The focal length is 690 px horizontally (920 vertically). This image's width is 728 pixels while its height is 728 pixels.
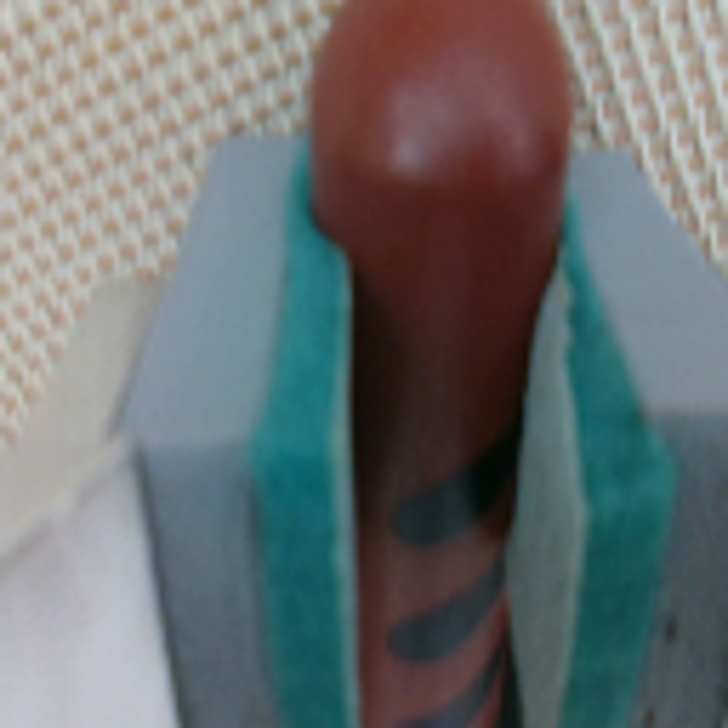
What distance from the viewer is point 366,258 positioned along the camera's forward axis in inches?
2.41

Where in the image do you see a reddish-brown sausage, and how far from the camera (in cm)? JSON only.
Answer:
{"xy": [435, 201], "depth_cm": 5.7}

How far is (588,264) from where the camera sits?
0.063 metres

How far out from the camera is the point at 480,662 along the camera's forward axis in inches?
3.37

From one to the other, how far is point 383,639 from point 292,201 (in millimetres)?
39

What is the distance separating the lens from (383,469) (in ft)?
0.230

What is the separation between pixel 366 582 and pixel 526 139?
4.0cm

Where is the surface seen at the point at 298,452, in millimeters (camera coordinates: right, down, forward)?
(-5, 4, 49)

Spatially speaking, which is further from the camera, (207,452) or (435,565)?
(435,565)

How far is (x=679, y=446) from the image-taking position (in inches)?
1.96

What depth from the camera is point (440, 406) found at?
0.216 feet

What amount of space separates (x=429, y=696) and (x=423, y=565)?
0.017 meters

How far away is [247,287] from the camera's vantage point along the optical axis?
0.198 feet

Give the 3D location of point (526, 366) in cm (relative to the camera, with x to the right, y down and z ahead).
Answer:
(1.6, 0.0, 6.8)

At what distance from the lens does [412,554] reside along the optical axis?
0.074m

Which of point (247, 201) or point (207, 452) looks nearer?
point (207, 452)
